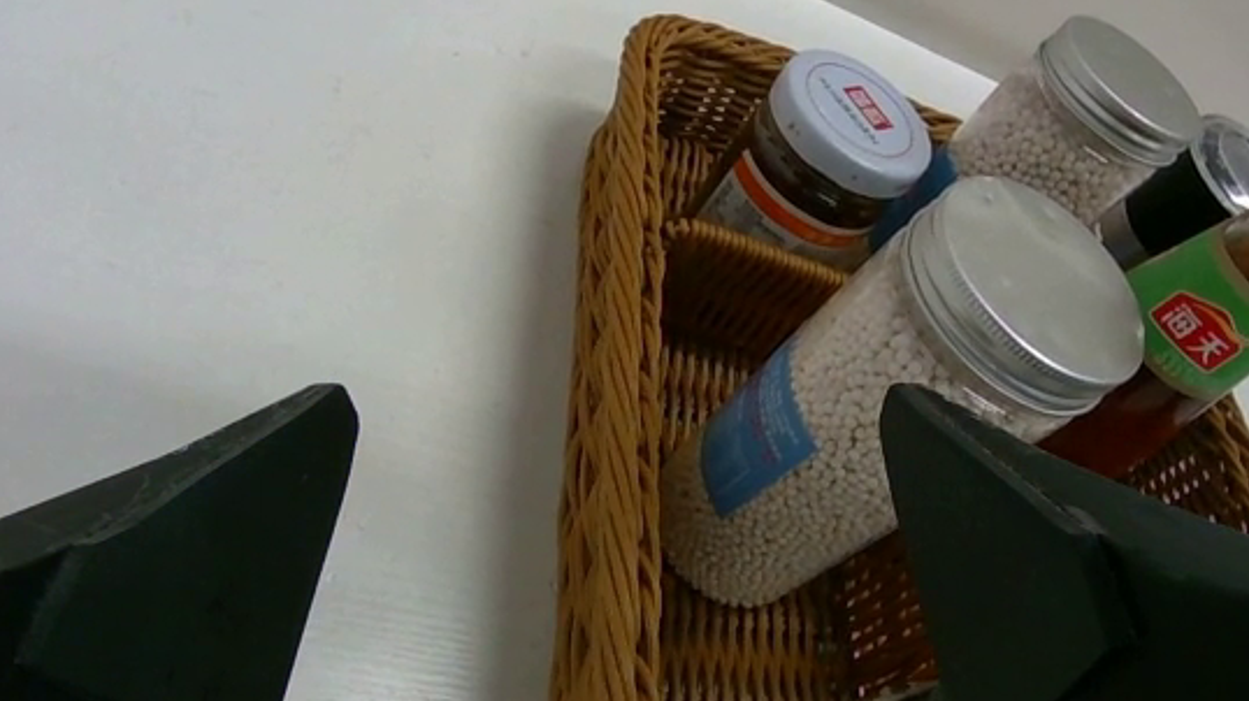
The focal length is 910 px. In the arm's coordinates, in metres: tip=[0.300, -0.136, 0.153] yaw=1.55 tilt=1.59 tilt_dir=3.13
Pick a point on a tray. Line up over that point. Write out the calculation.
Tray: at (697, 326)
Spot straight below the gripper: (396, 667)
Gap right in the image ≈ 0.084 m
Gap up in the image ≈ 0.132 m
Image right, in the arm's axes = (cos(yaw), sin(yaw)) = (cos(1.55), sin(1.55)) = (0.021, 1.000)
Image up, in the arm's axes = (-sin(yaw), cos(yaw)) = (-1.000, 0.021)
Move = gap right * image right + gap up * image up = 0.084 * (0.021, 1.000) + 0.132 * (-1.000, 0.021) = (-0.130, 0.087) m
New position = tip + move = (0.300, -0.136) + (-0.130, 0.087) = (0.170, -0.049) m
Distance to move = sqrt((-0.130)^2 + 0.087^2) = 0.156 m
Lined up already (within 0.02 m)? 0.156 >= 0.02, so no
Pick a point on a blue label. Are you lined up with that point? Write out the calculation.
Blue label: at (755, 442)
Spot straight below the gripper: (396, 667)
Gap right in the image ≈ 0.070 m
Gap up in the image ≈ 0.047 m
Image right, in the arm's axes = (cos(yaw), sin(yaw)) = (cos(1.55), sin(1.55)) = (0.021, 1.000)
Image up, in the arm's axes = (-sin(yaw), cos(yaw)) = (-1.000, 0.021)
Move = gap right * image right + gap up * image up = 0.070 * (0.021, 1.000) + 0.047 * (-1.000, 0.021) = (-0.046, 0.071) m
New position = tip + move = (0.300, -0.136) + (-0.046, 0.071) = (0.254, -0.065) m
Distance to move = sqrt((-0.046)^2 + 0.071^2) = 0.085 m
Lined up (within 0.02 m)? 0.085 >= 0.02, so no
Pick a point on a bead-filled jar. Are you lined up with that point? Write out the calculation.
Bead-filled jar: at (997, 305)
Spot straight below the gripper: (396, 667)
Gap right in the image ≈ 0.078 m
Gap up in the image ≈ 0.038 m
Image right, in the arm's axes = (cos(yaw), sin(yaw)) = (cos(1.55), sin(1.55)) = (0.021, 1.000)
Image up, in the arm's axes = (-sin(yaw), cos(yaw)) = (-1.000, 0.021)
Move = gap right * image right + gap up * image up = 0.078 * (0.021, 1.000) + 0.038 * (-1.000, 0.021) = (-0.036, 0.079) m
New position = tip + move = (0.300, -0.136) + (-0.036, 0.079) = (0.264, -0.057) m
Distance to move = sqrt((-0.036)^2 + 0.079^2) = 0.087 m
Lined up (within 0.02 m)? 0.087 >= 0.02, so no
